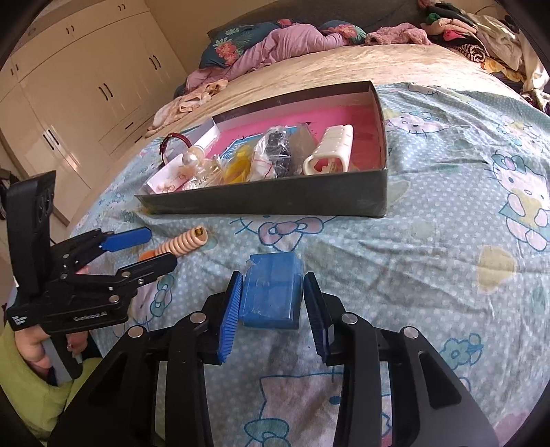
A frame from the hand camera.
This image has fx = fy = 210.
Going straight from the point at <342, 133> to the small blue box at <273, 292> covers 0.126 metres.
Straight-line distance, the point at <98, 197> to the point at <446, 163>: 0.842 metres.
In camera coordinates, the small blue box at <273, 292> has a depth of 0.113 metres.
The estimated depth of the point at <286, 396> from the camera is 0.090 metres.
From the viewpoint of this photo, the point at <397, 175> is 0.149 metres away.
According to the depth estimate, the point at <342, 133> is 0.147 metres from the camera.
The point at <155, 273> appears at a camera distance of 0.151 metres.
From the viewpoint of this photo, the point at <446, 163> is 0.131 metres away.
